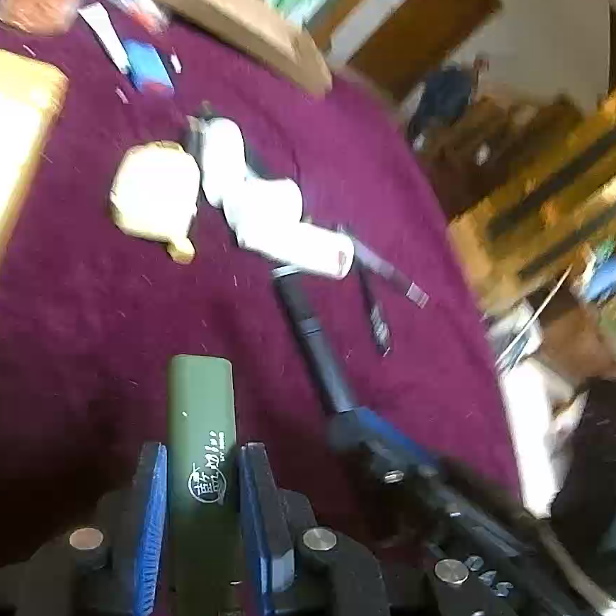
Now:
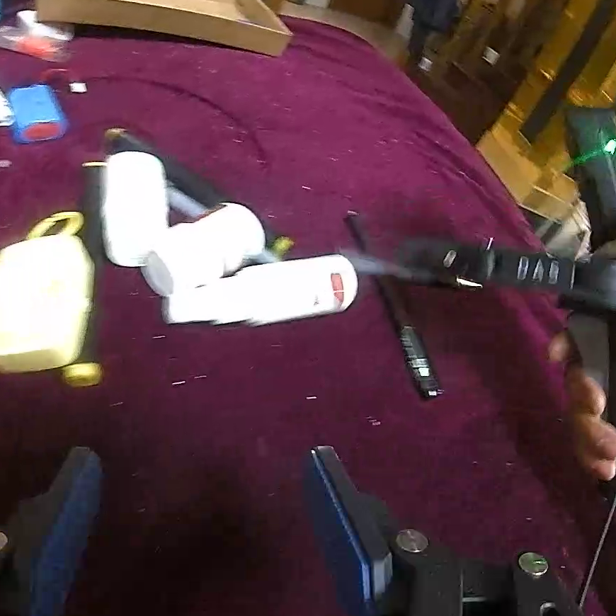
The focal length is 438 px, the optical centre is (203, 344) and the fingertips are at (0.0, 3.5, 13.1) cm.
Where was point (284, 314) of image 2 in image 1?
[305, 266]
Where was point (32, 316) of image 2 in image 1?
[164, 199]
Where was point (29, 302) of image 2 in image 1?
[162, 190]
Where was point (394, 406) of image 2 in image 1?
[359, 349]
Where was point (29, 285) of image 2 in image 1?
[160, 174]
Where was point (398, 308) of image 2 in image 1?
[371, 292]
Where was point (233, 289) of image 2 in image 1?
[283, 233]
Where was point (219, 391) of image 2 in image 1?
[260, 297]
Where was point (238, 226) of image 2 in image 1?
[291, 195]
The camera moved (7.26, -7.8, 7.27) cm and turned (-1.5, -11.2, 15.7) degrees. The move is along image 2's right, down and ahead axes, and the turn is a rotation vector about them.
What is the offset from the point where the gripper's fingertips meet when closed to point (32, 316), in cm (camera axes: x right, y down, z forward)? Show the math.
Match in image 1: (164, 199)
Lens distortion: small
With the camera's turn undone = (164, 199) rotated by (1.5, 11.2, -15.7) degrees = (209, 192)
Disparity in x = 209 - 32 = 177 px
Pixels from centre = 209 - 203 = 6 px
Depth = (focal length · move right - pixels from centre · move ahead) / disparity = (438 · 7.26 - 6 · 7.27) / 177 = (3179.88 - 43.62) / 177 = 3136.26 / 177 = 17.7 cm
Right of the camera ≈ -7.3 cm
Down from the camera ≈ -1.2 cm
From the fingertips = (right, down, depth) - fingertips = (-7.3, -1.2, 17.7) - (0.0, 3.5, 13.1) = (-7.3, -4.7, 4.6) cm
Between the fingers? no
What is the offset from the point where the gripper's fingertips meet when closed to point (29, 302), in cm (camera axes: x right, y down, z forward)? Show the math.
Match in image 1: (162, 190)
Lens distortion: small
With the camera's turn undone = (162, 190) rotated by (1.5, 11.2, -15.7) degrees = (205, 184)
Disparity in x = 205 - 29 = 176 px
Pixels from centre = 205 - 203 = 2 px
Depth = (focal length · move right - pixels from centre · move ahead) / disparity = (438 · 7.26 - 2 · 7.27) / 176 = (3179.88 - 14.54) / 176 = 3165.34 / 176 = 18.0 cm
Right of the camera ≈ -7.6 cm
Down from the camera ≈ -1.8 cm
From the fingertips = (right, down, depth) - fingertips = (-7.6, -1.8, 18.0) - (0.0, 3.5, 13.1) = (-7.6, -5.3, 4.9) cm
Between the fingers? no
